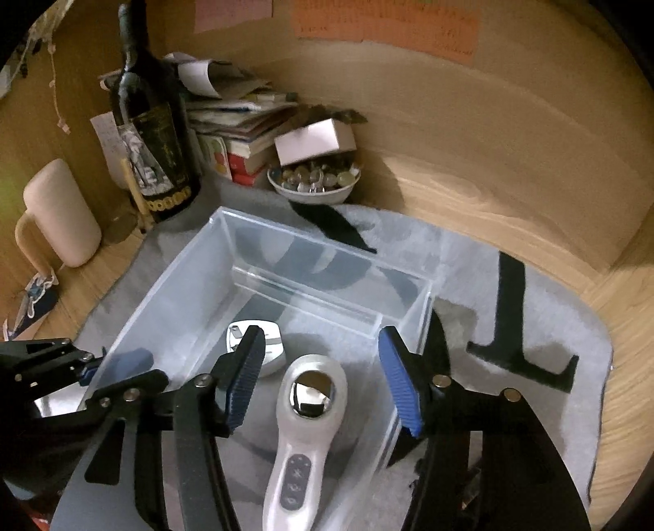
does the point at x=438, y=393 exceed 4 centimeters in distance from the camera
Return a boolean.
true
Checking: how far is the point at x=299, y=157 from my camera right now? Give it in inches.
9.7 inches
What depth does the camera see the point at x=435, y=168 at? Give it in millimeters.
260 millimeters
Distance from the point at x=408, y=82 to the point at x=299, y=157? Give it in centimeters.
14.9 centimeters
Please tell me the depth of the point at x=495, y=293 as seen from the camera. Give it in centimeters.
22.0 centimeters
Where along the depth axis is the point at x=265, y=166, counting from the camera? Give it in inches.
10.6 inches
